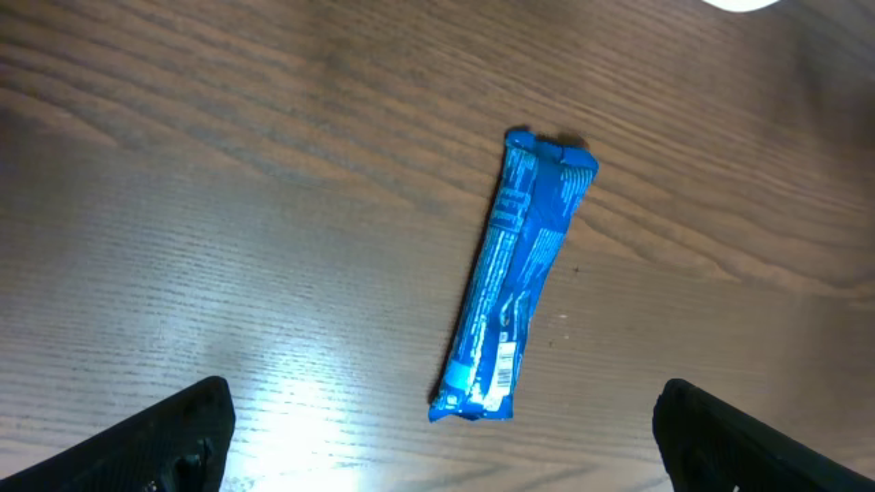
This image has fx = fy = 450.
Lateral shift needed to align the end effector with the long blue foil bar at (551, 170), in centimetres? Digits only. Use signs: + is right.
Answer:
6.7
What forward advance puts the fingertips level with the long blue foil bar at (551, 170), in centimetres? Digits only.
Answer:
19.2
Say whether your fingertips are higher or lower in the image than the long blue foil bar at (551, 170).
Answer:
lower
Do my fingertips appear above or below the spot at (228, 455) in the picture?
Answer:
above
